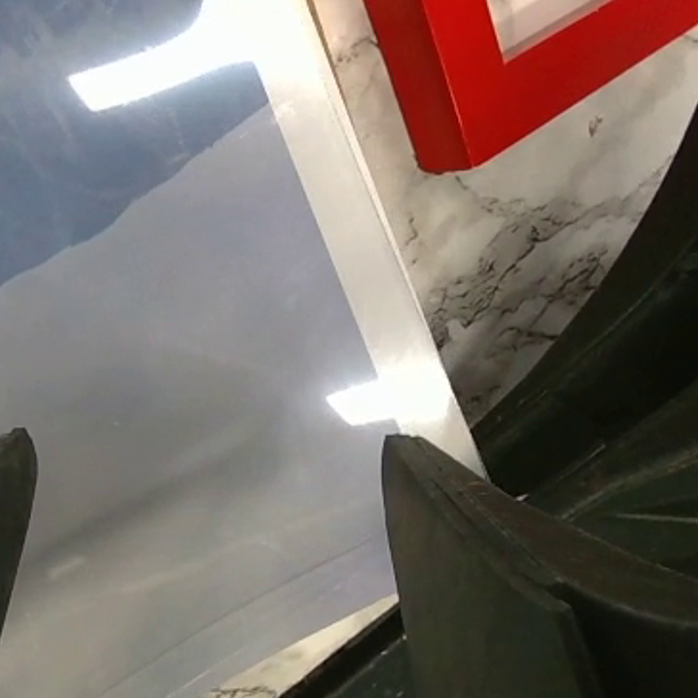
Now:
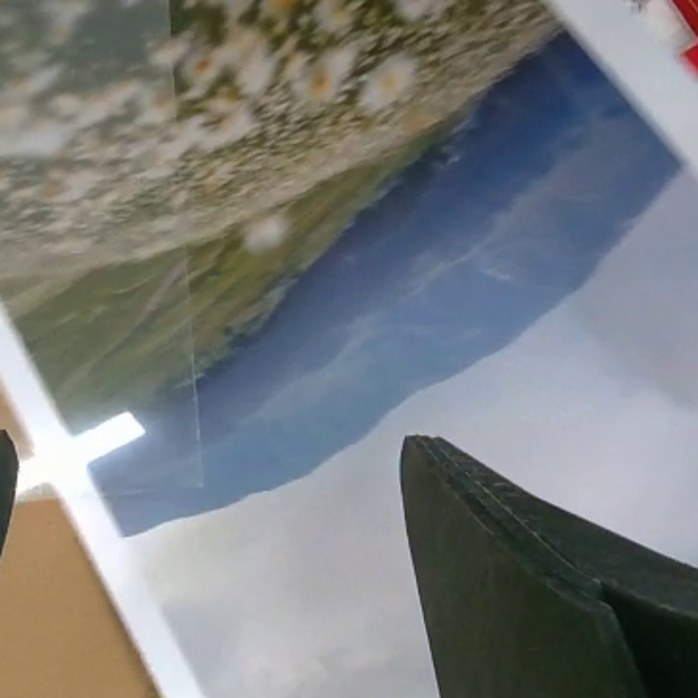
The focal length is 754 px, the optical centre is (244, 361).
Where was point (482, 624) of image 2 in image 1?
on the gripper
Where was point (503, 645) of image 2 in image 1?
on the gripper
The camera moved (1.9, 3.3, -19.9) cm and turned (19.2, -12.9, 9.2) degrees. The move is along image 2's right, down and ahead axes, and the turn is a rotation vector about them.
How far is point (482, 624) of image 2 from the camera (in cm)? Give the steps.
Same point in image 1: it moves with the camera, so can't triangulate
Estimated depth ≈ 10.9 cm
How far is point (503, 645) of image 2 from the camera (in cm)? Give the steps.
Same point in image 1: it moves with the camera, so can't triangulate
Estimated depth ≈ 10.0 cm
